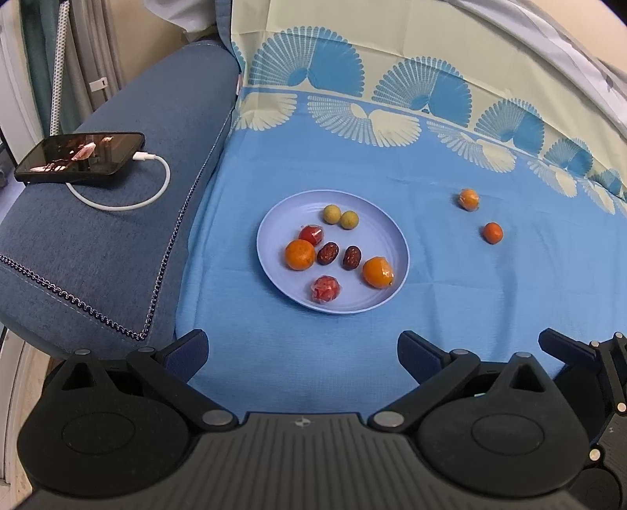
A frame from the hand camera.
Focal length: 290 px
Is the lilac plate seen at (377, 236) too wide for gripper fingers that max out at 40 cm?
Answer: no
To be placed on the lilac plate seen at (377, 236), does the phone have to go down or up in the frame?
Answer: down
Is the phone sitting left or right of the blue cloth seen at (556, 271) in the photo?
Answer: left
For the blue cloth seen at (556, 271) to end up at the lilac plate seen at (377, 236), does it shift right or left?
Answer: left
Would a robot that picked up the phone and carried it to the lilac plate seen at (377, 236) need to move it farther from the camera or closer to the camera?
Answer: farther
